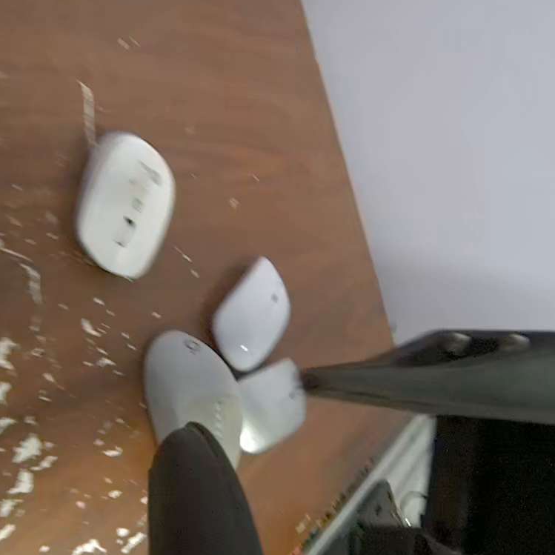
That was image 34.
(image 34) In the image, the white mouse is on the left.
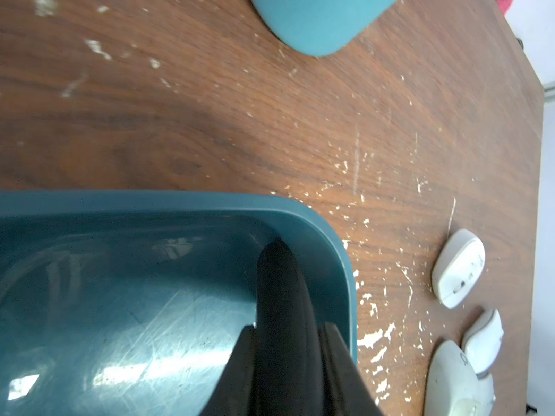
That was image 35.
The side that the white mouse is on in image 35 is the right.
